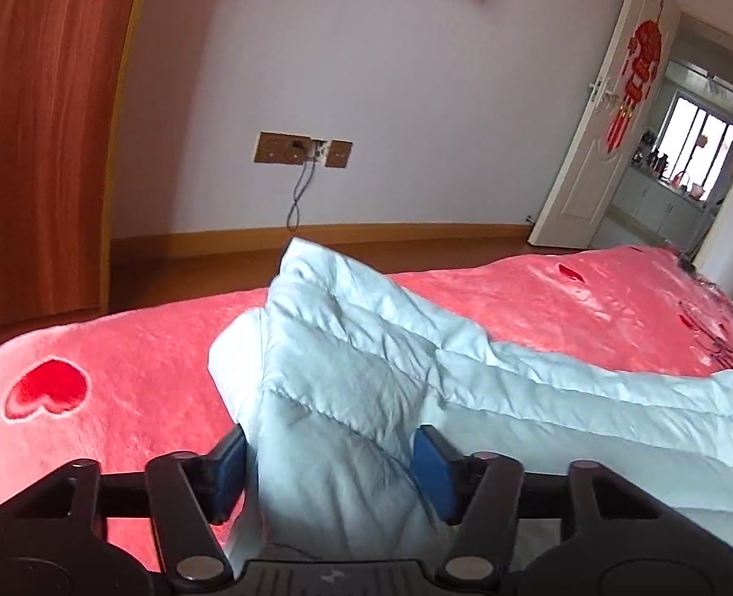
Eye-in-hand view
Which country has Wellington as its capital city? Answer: New Zealand
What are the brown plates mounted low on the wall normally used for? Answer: They are normally used for plugging in electrical devices to get power.
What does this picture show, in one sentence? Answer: It shows a black gripper at a light blue padded item on a pink bed in a room with an open white door.
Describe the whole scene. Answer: A pale blue quilted garment or cover lies on a pink bed, with the black gripper in the foreground. Behind the bed are a plain pale wall with brown outlets and a reddish-brown wooden panel on the left. On the right, an open white door with a red hanging ornament leads toward a room with cabinets and a bright window.
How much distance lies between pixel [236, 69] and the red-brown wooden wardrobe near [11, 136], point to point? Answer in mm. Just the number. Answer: 646
